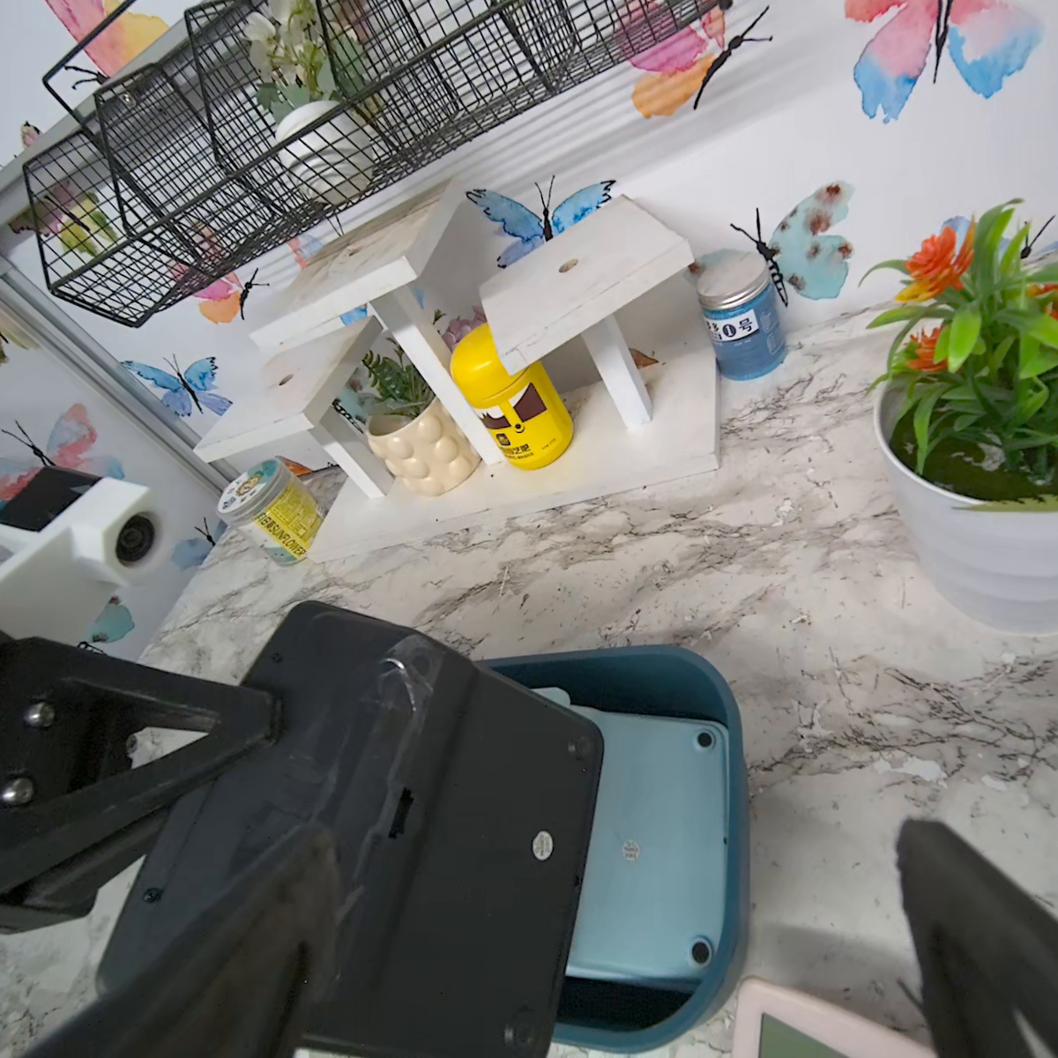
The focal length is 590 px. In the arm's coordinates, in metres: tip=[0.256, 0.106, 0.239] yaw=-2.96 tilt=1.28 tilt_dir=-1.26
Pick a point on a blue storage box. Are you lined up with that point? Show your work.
Blue storage box: at (653, 681)
Where the gripper would land if lowered straight down: (815, 1037)
Error right in the image: about -0.054 m
Error up in the image: about 0.153 m
Image right, in the arm's axes = (cos(yaw), sin(yaw)) = (cos(-2.96), sin(-2.96)) = (-0.984, -0.181)
Image up, in the arm's axes = (-sin(yaw), cos(yaw)) = (0.181, -0.984)
Move = error right * image right + error up * image up = -0.054 * (-0.984, -0.181) + 0.153 * (0.181, -0.984) = (0.081, -0.141) m
New position = tip + move = (0.256, 0.106) + (0.081, -0.141) = (0.337, -0.035) m
Distance to move = sqrt(0.081^2 + (-0.141)^2) = 0.163 m
Lined up (within 0.02 m)? 0.163 >= 0.02, so no
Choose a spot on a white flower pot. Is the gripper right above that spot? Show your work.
White flower pot: at (1030, 570)
Where the gripper would land if lowered straight down: (815, 1037)
Error right in the image: about 0.135 m
Error up in the image: about 0.143 m
Image right, in the arm's axes = (cos(yaw), sin(yaw)) = (cos(-2.96), sin(-2.96)) = (-0.984, -0.181)
Image up, in the arm's axes = (-sin(yaw), cos(yaw)) = (0.181, -0.984)
Move = error right * image right + error up * image up = 0.135 * (-0.984, -0.181) + 0.143 * (0.181, -0.984) = (-0.107, -0.165) m
New position = tip + move = (0.256, 0.106) + (-0.107, -0.165) = (0.149, -0.059) m
Distance to move = sqrt((-0.107)^2 + (-0.165)^2) = 0.197 m
Lined up (within 0.02 m)? 0.197 >= 0.02, so no
